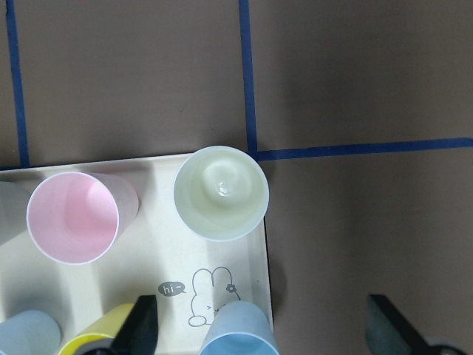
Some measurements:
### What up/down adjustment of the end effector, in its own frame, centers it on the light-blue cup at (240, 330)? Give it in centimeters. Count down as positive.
7.7

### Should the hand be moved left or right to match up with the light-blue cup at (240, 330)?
left

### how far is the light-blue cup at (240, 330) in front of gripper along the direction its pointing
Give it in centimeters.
10.9

